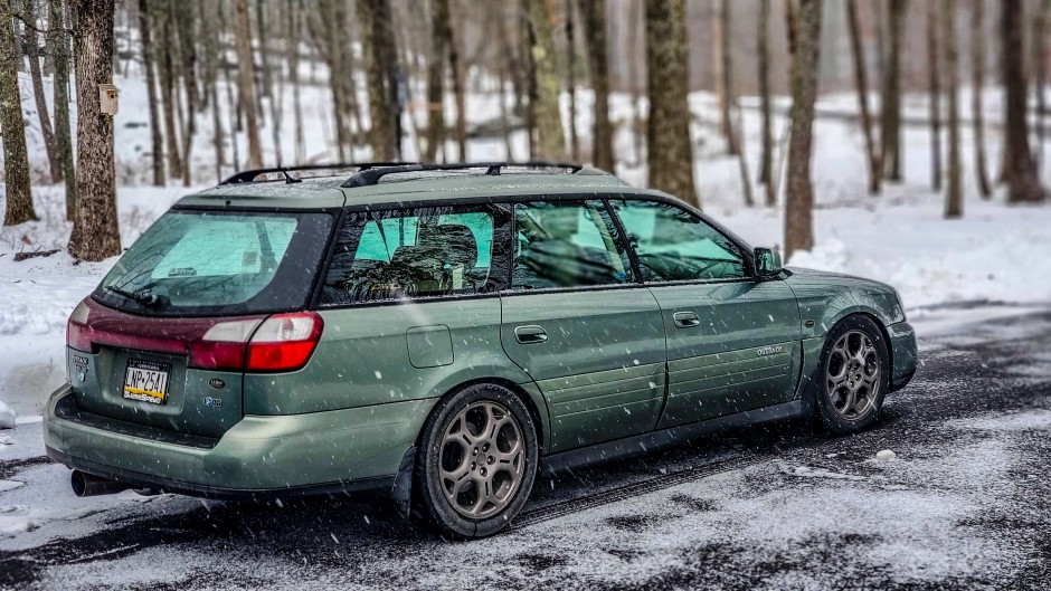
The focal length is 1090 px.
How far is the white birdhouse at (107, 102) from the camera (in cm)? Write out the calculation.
Edge pixels: (108, 83), (108, 116)
Real size ≈ 29.5 cm
Apparent size = 116 - 83 = 33 px
Depth = focal length · real size / apparent size = 1090 · 29.5 / 33 = 974.4 cm
